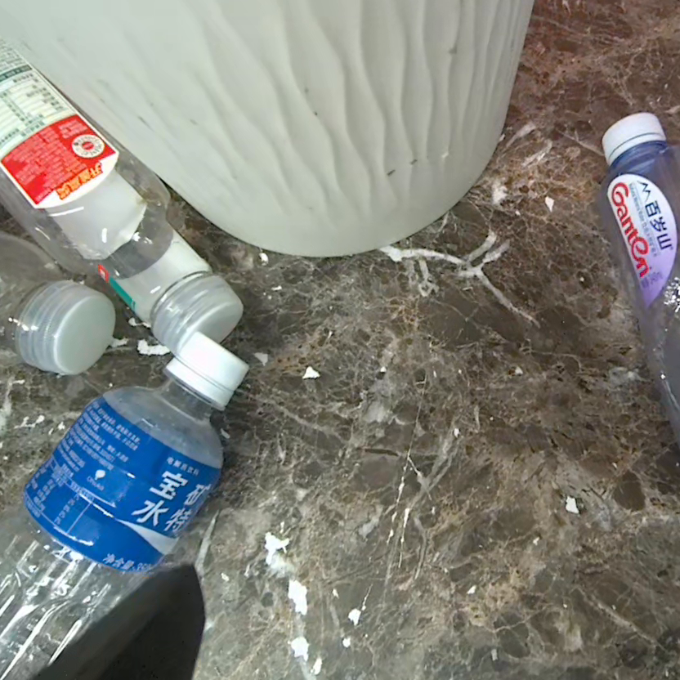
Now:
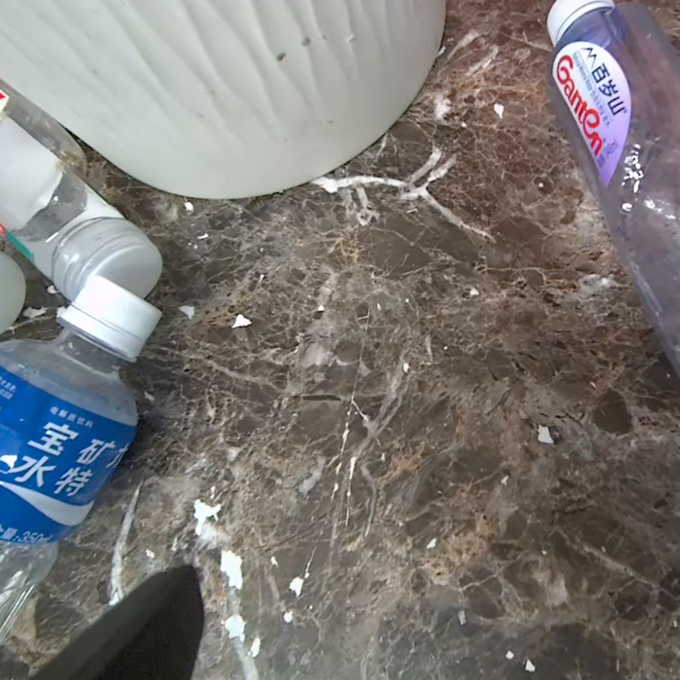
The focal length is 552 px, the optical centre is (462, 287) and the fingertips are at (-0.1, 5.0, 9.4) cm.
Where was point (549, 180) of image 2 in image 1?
[589, 275]
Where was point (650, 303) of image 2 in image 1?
[669, 401]
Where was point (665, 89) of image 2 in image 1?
out of view
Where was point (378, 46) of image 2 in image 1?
[464, 156]
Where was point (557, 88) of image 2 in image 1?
[609, 204]
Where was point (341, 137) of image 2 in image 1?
[414, 218]
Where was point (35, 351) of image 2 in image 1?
[150, 403]
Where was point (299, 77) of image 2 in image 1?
[399, 182]
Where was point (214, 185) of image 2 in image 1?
[293, 245]
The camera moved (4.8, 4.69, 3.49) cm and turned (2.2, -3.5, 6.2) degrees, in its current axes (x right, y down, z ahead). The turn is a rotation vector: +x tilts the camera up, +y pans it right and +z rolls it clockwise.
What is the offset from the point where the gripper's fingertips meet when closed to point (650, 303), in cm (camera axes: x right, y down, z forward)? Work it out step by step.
Same point in image 1: (669, 401)
Lens distortion: small
With the camera's turn undone = (669, 401) rotated by (-2.2, 3.5, -6.2) degrees = (723, 401)
Shift in y = 401 - 303 = 98 px
Pixels from centre = 401 - 287 = 114 px
Depth = (focal length · move down - pixels from centre · move ahead) / shift = (552 · 4.69 - 114 · 3.49) / 98 = (2588.88 - 397.86) / 98 = 2191.02 / 98 = 22.4 cm
Right of the camera = (x - centre x) · depth / focal length = (650 - 462) · 22.4 / 552 = 7.6 cm
Down from the camera = (y - centre y) · depth / focal length = (303 - 287) · 22.4 / 552 = 0.6 cm
From the fingertips = (right, down, depth) - fingertips = (7.6, 0.6, 22.4) - (-0.1, 5.0, 9.4) = (7.7, -4.4, 13.0) cm
If I closed now, would that point be between the fingertips? no
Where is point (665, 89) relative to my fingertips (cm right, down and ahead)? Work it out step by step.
Same point in image 1: out of view, so can't triangulate
Estimated depth ≈ 22.2 cm
Right of the camera ≈ 8.2 cm
Down from the camera ≈ -7.5 cm
From the fingertips = (right, down, depth) - fingertips = (8.2, -7.5, 22.2) - (-0.1, 5.0, 9.4) = (8.3, -12.5, 12.8) cm
If I closed now, would that point be between the fingertips? no
